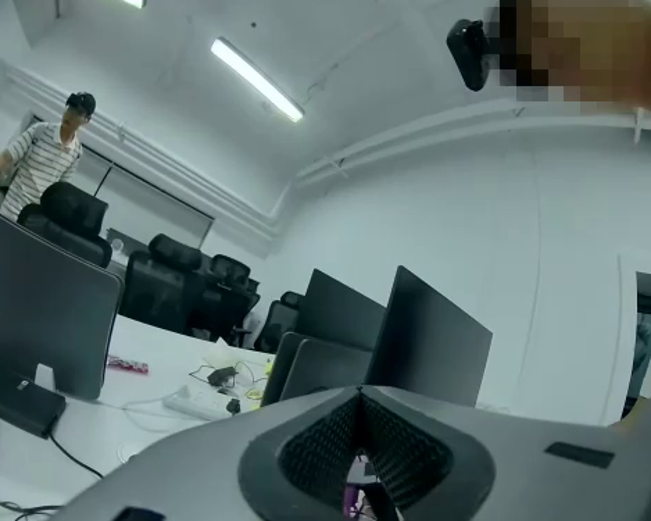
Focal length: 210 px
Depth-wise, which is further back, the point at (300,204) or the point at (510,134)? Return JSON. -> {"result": "point at (300,204)"}
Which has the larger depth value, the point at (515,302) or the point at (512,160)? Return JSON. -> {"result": "point at (512,160)"}
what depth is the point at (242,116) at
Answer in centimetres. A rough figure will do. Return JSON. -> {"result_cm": 292}
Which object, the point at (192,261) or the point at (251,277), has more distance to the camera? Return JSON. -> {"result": "point at (251,277)"}
